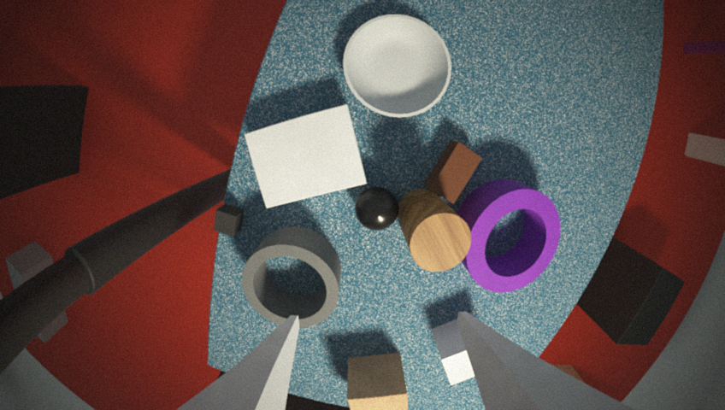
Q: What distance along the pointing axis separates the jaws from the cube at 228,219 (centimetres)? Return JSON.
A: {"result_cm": 16.3}
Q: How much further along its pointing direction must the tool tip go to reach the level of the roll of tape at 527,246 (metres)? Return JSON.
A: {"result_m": 0.166}
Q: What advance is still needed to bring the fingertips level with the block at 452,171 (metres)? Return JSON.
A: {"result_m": 0.159}
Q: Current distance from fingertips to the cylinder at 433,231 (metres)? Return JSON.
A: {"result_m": 0.115}
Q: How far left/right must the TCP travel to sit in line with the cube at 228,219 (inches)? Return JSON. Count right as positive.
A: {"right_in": -5.6}
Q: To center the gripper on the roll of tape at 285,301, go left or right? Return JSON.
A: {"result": "left"}
